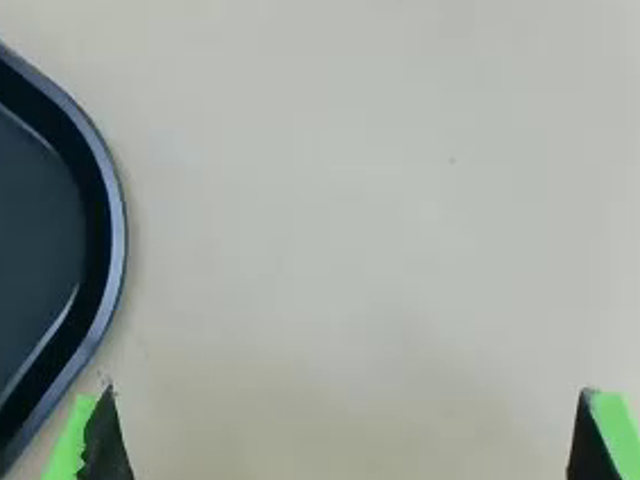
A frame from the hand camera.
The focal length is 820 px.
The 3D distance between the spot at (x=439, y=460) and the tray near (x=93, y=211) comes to 0.13 meters.
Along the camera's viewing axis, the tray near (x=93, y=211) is 0.24 meters out.
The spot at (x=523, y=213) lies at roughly 0.26 meters from the camera.
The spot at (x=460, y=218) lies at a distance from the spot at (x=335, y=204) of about 0.04 meters.
